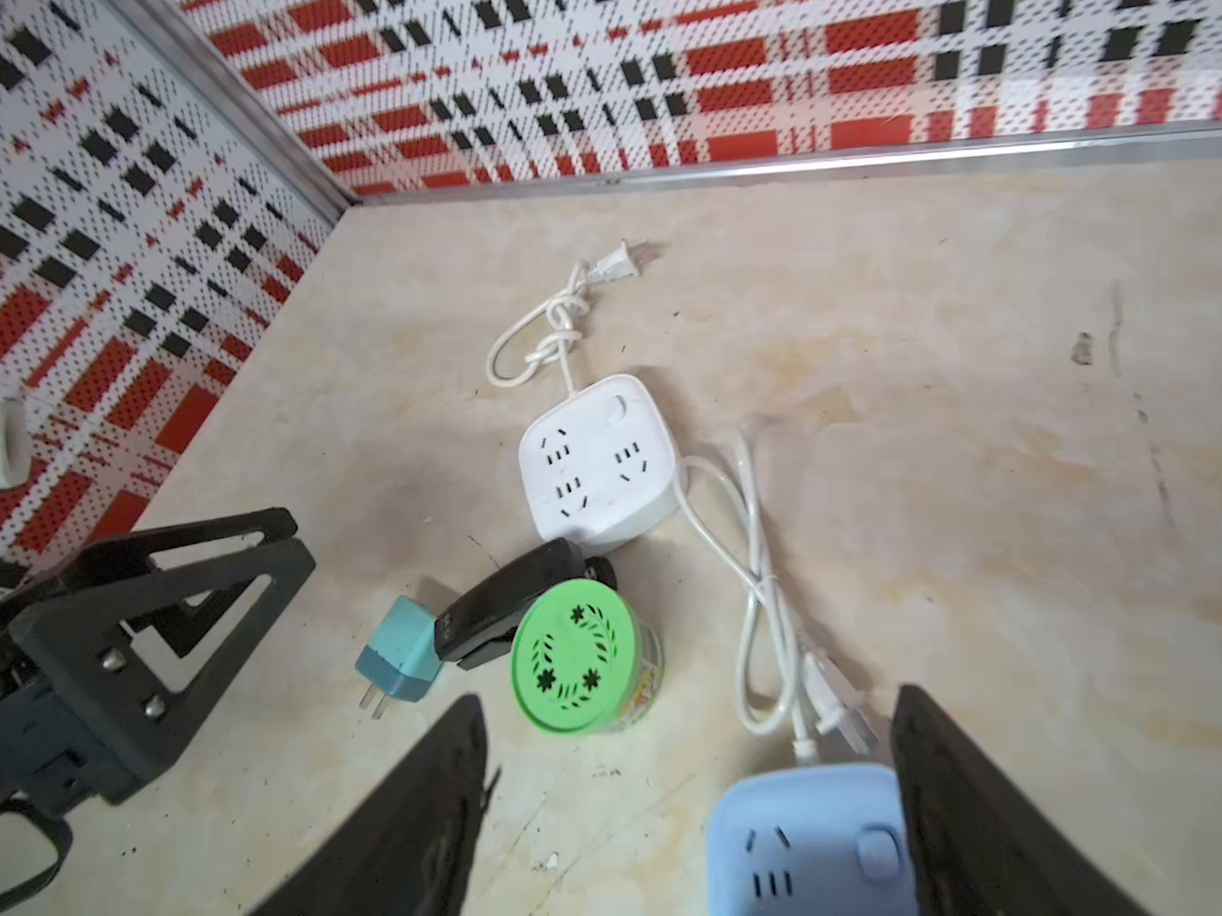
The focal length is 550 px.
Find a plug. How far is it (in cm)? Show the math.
Pixel: (398, 650)
Opposite edges: (369, 644), (431, 683)
Size in pixels = sqrt((431 - 369)^2 + (683 - 644)^2) = 73 px
Actual size: about 4.5 cm
Distance from the camera = focal length * actual size / size in pixels = 550 * 4.5 / 73 = 33.9 cm
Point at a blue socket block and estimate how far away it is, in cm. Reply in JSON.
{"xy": [809, 835], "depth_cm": 22.9}
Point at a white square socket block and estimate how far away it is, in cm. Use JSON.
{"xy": [597, 462], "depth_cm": 34.2}
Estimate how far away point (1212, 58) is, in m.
0.370
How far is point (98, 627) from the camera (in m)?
0.185
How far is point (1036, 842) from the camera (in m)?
0.064
